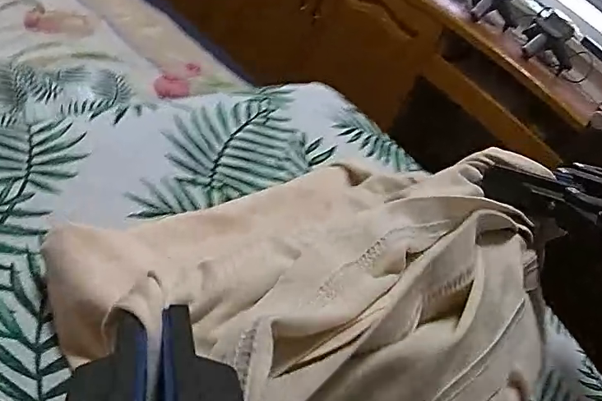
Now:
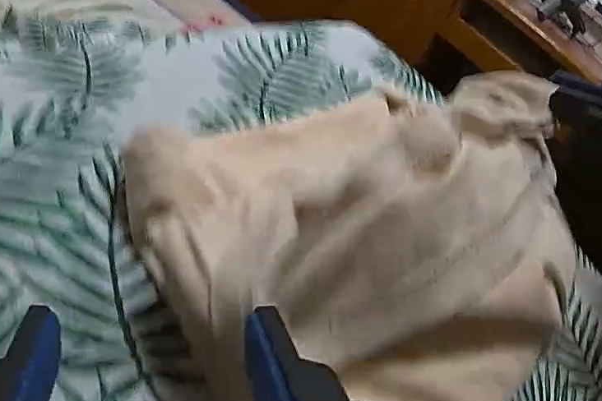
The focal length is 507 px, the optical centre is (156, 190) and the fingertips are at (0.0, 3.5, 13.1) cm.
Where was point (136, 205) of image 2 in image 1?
[60, 306]
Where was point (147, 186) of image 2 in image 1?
[71, 287]
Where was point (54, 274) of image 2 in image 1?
out of view
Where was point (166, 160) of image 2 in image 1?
[91, 259]
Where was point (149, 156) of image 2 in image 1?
[72, 255]
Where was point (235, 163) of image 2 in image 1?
[175, 252]
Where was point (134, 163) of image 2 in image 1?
[57, 263]
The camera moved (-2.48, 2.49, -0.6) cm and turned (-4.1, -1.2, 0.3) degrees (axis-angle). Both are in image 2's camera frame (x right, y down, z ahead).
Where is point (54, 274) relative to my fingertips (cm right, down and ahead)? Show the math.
Same point in image 1: out of view, so can't triangulate
Depth by eye: about 18.8 cm
Right of the camera = (x - centre x) * depth / focal length = (54 - 156) * 18.8 / 507 = -3.8 cm
Down from the camera = (y - centre y) * depth / focal length = (274 - 190) * 18.8 / 507 = 3.1 cm
From the fingertips = (right, down, depth) - fingertips = (-3.8, 3.1, 18.8) - (0.0, 3.5, 13.1) = (-3.8, -0.4, 5.7) cm
Between the fingers? no
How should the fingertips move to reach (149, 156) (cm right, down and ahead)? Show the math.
Same point in image 1: (72, 255)
Lens distortion: small
With the camera's turn undone = (72, 255) rotated by (4.1, 1.2, -0.3) degrees = (84, 219)
Shift in x = 84 - 149 = -65 px
Pixels from centre = 84 - 156 = -72 px
Depth = (focal length * move right - pixels from centre * move ahead) / shift = (507 * (-2.48) - (-72) * (-0.6)) / (-65) = (-1257.36 - 43.2) / (-65) = -1300.56 / (-65) = 20.0 cm
Right of the camera = (x - centre x) * depth / focal length = (149 - 156) * 20.0 / 507 = -0.3 cm
Down from the camera = (y - centre y) * depth / focal length = (156 - 190) * 20.0 / 507 = -1.3 cm
From the fingertips = (right, down, depth) - fingertips = (-0.3, -1.3, 20.0) - (0.0, 3.5, 13.1) = (-0.3, -4.8, 6.9) cm
Between the fingers? no
